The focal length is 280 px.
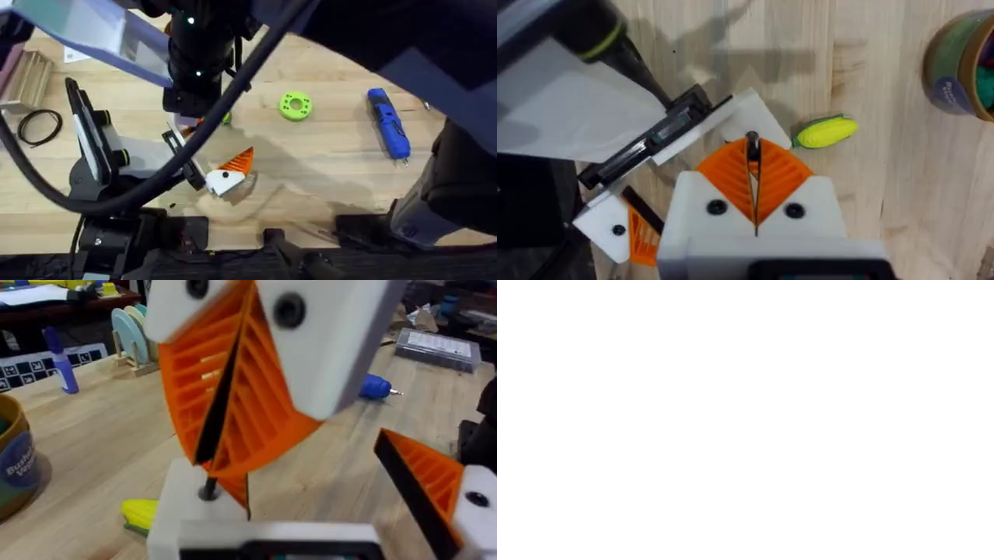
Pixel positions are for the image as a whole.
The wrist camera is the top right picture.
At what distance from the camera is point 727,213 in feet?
0.394

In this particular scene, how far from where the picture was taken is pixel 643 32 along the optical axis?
14.21 inches

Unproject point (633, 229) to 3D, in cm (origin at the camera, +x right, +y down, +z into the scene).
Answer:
(-9.3, 7.6, 23.1)

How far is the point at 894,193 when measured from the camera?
0.439 meters

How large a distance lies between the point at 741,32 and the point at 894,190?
1.073 feet

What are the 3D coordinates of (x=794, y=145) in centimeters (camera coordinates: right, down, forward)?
(6.2, 1.4, 39.3)

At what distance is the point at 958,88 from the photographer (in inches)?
12.74

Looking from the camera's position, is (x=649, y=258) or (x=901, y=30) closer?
(x=649, y=258)

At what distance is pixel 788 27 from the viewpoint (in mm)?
370

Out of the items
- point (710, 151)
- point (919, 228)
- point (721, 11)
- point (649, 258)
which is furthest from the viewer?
point (919, 228)

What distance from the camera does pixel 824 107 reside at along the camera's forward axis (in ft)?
1.308

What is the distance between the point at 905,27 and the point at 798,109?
177 mm

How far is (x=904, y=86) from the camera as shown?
0.398 m

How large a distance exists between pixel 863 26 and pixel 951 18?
0.394ft

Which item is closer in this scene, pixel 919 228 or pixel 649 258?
pixel 649 258

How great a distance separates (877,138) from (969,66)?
14.6cm

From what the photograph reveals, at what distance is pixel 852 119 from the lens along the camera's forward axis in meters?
0.406
